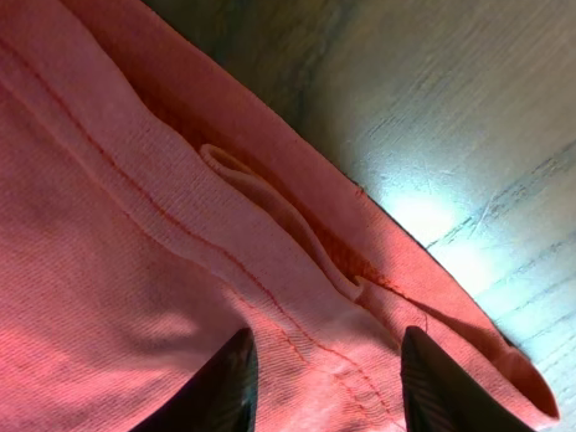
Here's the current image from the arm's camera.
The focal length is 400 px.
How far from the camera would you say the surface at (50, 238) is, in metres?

It's roughly 0.09 metres from the lens.

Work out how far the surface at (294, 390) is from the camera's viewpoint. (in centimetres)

Approximately 11 centimetres.

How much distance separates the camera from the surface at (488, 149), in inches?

About 3 inches.

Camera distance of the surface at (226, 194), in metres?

0.08 metres from the camera.

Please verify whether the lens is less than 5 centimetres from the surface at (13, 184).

No.

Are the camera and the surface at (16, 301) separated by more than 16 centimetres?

No.

